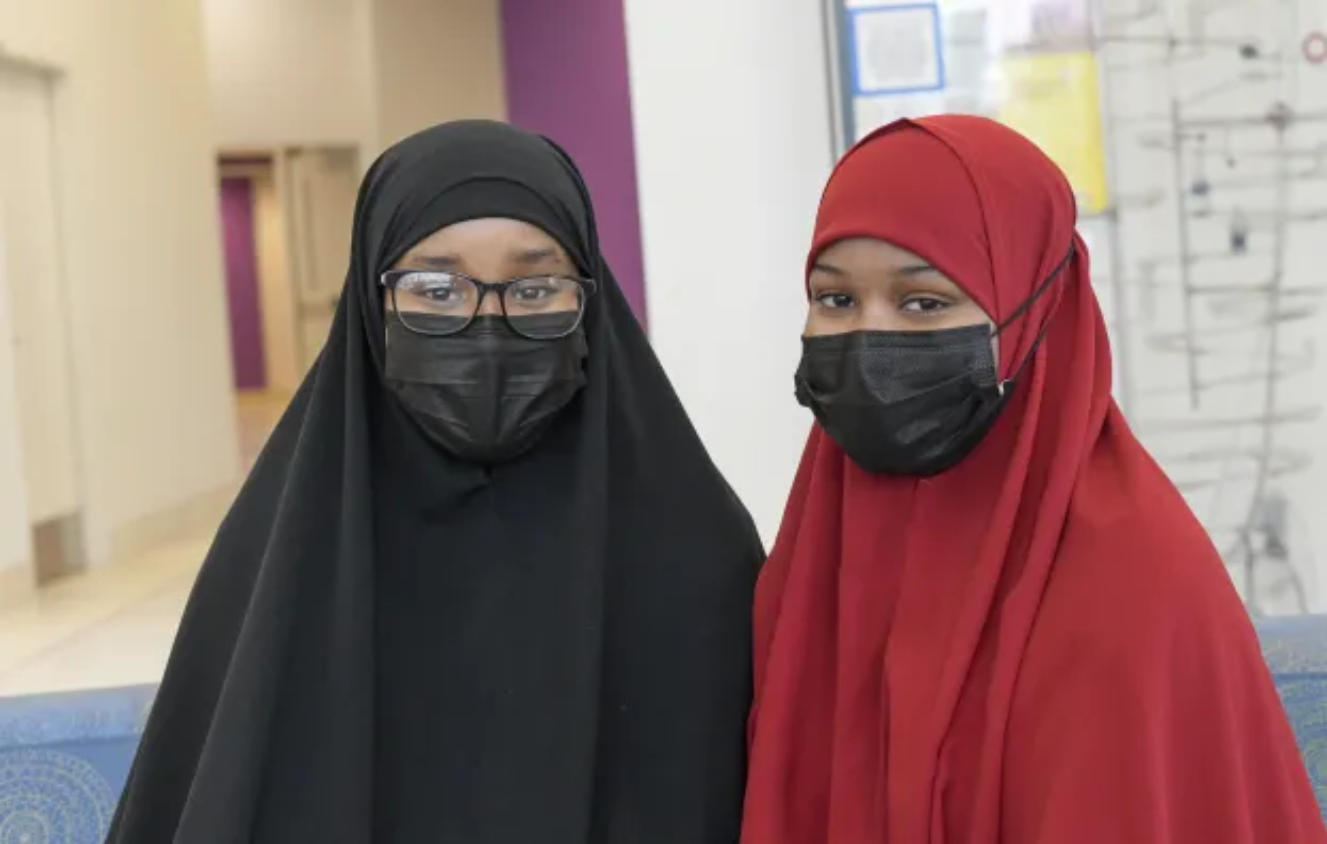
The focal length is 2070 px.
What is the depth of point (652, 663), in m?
1.409
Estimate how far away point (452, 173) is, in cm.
139.9
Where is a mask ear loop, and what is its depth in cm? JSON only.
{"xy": [1023, 312], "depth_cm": 129.6}
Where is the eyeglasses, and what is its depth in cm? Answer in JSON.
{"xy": [467, 297], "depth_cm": 139.9}
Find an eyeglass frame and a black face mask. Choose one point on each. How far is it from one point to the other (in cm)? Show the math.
Eyeglass frame: at (486, 290), depth ≈ 139.7 cm
Black face mask: at (908, 391), depth ≈ 129.0 cm
Difference across the image ≈ 28.1 cm
Depth difference = 139.7 − 129.0 = 10.7 cm
Distance = √(difference across the image² + depth difference²) = √(28.1² + 10.7²) = 30.1 cm
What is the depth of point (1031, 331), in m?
1.300
